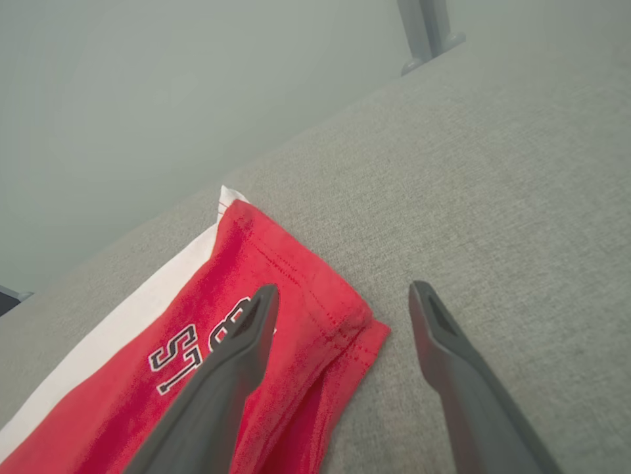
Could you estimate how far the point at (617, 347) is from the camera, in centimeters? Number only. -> 8.3
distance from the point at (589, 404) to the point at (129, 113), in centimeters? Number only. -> 57.4
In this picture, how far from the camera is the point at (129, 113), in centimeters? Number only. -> 48.9
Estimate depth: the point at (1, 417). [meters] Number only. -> 0.220
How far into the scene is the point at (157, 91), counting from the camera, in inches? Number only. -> 18.8
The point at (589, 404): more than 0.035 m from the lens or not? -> yes
